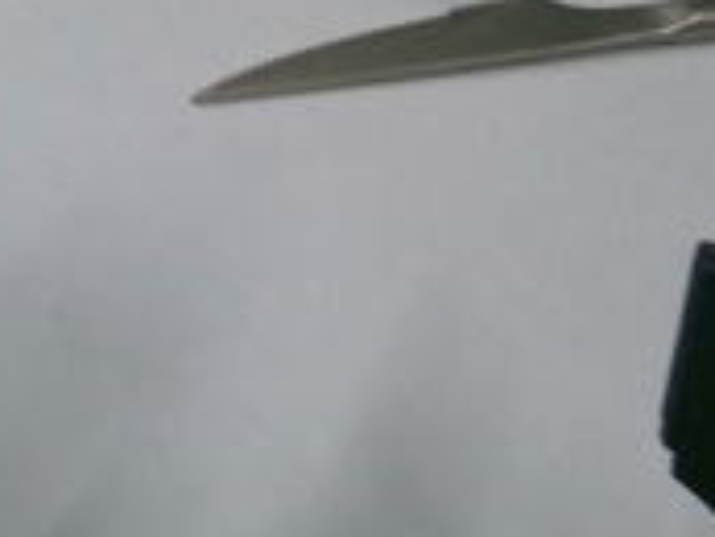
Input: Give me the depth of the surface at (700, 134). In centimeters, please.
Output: 22 cm
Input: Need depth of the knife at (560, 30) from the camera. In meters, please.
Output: 0.23 m
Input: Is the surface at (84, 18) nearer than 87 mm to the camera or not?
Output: nope
